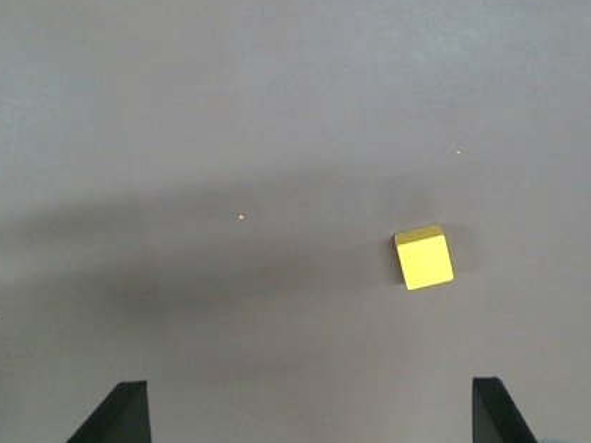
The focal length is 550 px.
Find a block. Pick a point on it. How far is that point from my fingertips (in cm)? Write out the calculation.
Where the fingertips would meet: pixel (311, 389), depth ≈ 16.4 cm
Block: pixel (422, 257), depth ≈ 55.7 cm
Ahead = object depth − fingertip depth = 55.7 − 16.4 = 39.3 cm
Right of the fingertips ≈ 8.7 cm
Down from the fingertips ≈ 0.9 cm
Straight-line distance = √(ahead² + right² + down²) = √(39.3² + 8.7² + 0.9²) = 40.3 cm
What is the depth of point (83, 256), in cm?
61.7
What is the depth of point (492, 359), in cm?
62.4
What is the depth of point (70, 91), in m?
0.585
